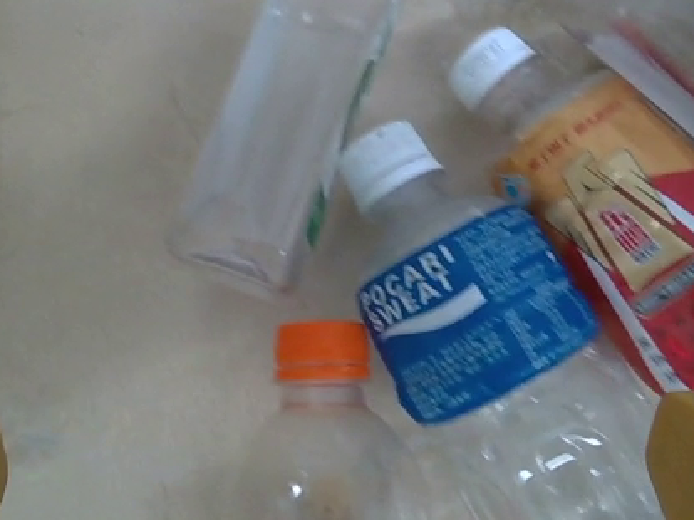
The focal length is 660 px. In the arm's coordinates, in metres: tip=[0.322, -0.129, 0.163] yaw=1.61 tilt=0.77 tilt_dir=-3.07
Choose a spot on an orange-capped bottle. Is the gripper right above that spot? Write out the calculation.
Orange-capped bottle: at (324, 460)
Going straight down, the gripper lands at: (329, 413)
Gap right in the image: about -0.002 m
Gap up in the image: about -0.014 m
Image right, in the arm's axes = (cos(yaw), sin(yaw)) = (cos(1.61), sin(1.61)) = (-0.039, 0.999)
Image up, in the arm's axes = (-sin(yaw), cos(yaw)) = (-0.999, -0.039)
Move = gap right * image right + gap up * image up = -0.002 * (-0.039, 0.999) + (-0.014) * (-0.999, -0.039) = (0.014, -0.001) m
Target = tip + move = (0.322, -0.129) + (0.014, -0.001) = (0.336, -0.130) m
Distance to move = sqrt(0.014^2 + (-0.001)^2) = 0.014 m
Lined up (within 0.02 m)? 0.014 < 0.02, so yes
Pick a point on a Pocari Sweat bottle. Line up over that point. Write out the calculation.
Pocari Sweat bottle: at (488, 343)
Going straight down, the gripper lands at: (329, 413)
Gap right in the image: about 0.044 m
Gap up in the image: about 0.018 m
Image right, in the arm's axes = (cos(yaw), sin(yaw)) = (cos(1.61), sin(1.61)) = (-0.039, 0.999)
Image up, in the arm's axes = (-sin(yaw), cos(yaw)) = (-0.999, -0.039)
Move = gap right * image right + gap up * image up = 0.044 * (-0.039, 0.999) + 0.018 * (-0.999, -0.039) = (-0.020, 0.043) m
Target = tip + move = (0.322, -0.129) + (-0.020, 0.043) = (0.302, -0.086) m
Distance to move = sqrt((-0.020)^2 + 0.043^2) = 0.047 m
Lined up before moving (within 0.02 m)? 0.047 >= 0.02, so no
